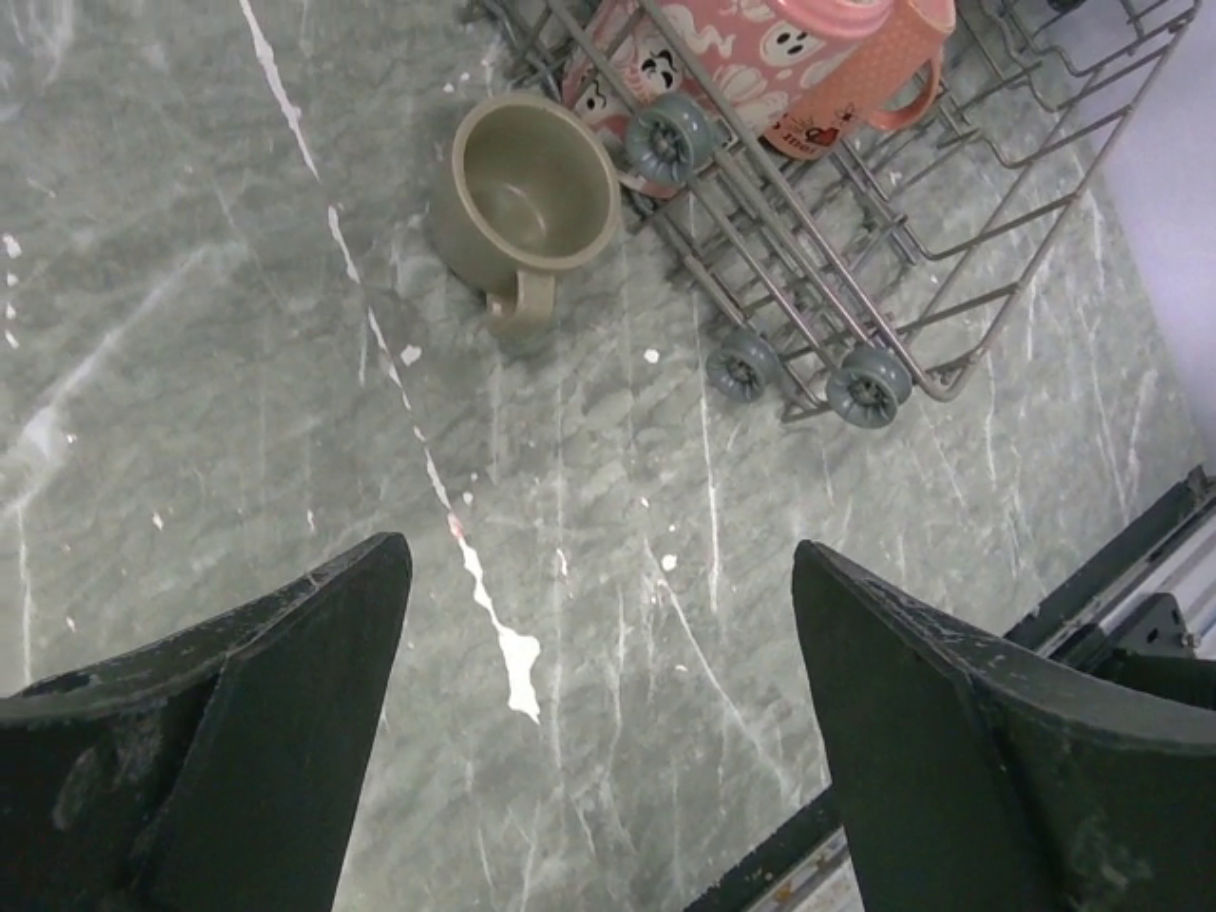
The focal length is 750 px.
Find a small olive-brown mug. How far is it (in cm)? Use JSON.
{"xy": [527, 190], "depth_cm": 31.4}
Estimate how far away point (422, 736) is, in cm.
27.1
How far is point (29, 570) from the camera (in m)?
0.223
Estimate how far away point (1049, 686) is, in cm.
7.9
